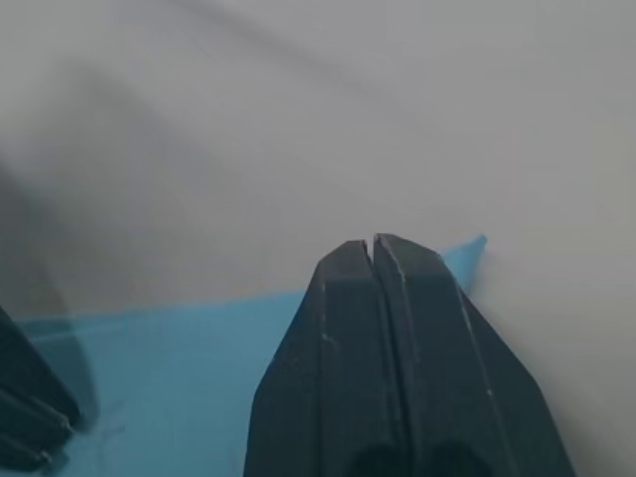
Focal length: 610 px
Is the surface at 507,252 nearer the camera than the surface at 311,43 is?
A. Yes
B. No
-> A
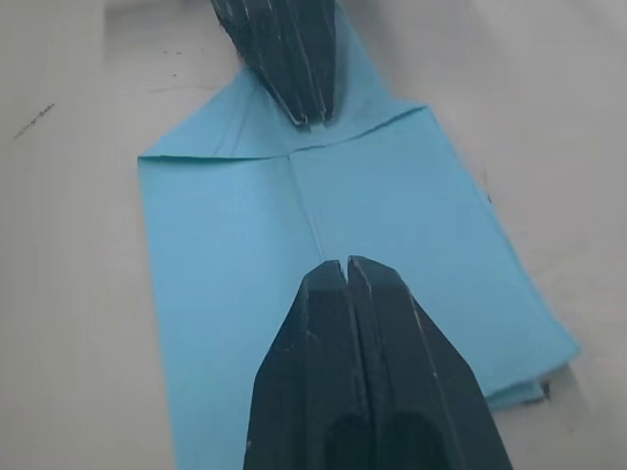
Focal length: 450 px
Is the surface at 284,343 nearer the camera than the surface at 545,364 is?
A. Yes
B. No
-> A
